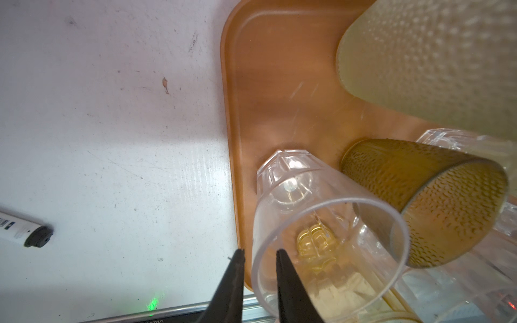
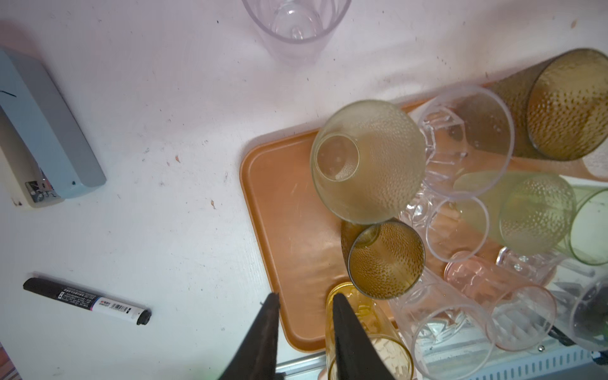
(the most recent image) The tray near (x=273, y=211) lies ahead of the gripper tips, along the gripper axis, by 0.161 m.
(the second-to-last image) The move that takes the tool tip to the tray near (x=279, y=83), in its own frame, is 0.018 m to the right, 0.073 m up and 0.091 m forward.
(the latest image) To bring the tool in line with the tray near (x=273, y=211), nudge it left.
